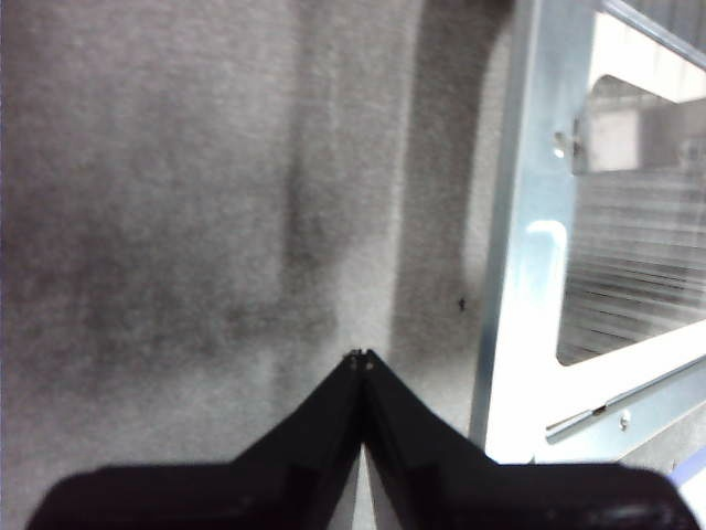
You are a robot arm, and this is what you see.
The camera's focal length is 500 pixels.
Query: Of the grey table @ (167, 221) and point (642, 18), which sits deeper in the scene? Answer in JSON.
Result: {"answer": "point (642, 18)"}
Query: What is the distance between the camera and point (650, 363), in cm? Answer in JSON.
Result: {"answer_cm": 20.0}
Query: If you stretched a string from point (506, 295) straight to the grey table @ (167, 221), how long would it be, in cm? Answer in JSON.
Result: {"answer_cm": 8.3}
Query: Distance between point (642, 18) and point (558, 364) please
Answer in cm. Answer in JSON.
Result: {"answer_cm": 11.0}
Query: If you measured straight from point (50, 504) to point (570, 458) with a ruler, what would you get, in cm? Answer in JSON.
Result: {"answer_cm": 15.1}
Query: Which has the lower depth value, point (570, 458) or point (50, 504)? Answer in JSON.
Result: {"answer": "point (50, 504)"}
